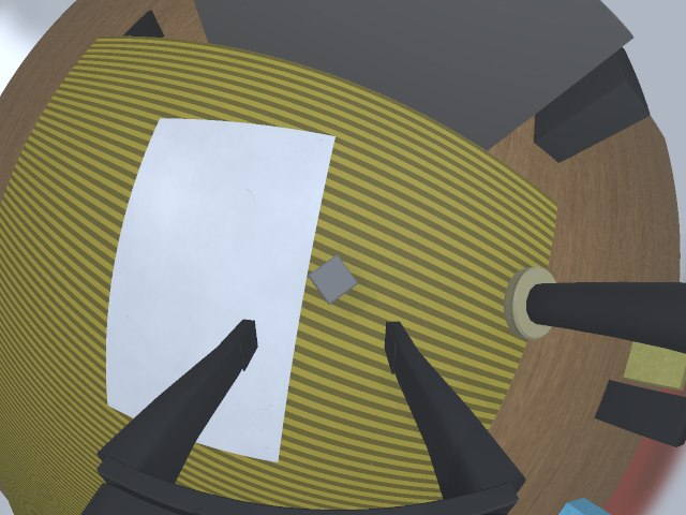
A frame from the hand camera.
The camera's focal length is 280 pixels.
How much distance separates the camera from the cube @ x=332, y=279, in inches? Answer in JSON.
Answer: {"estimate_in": 9}
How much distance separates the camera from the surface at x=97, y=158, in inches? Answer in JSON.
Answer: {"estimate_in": 10}
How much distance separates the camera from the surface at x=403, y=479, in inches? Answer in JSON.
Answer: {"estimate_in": 10}
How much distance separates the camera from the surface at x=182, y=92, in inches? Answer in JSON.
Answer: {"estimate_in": 11}
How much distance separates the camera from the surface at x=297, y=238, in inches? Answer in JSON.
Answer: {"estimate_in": 10}
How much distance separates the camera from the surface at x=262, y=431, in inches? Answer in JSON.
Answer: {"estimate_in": 9}
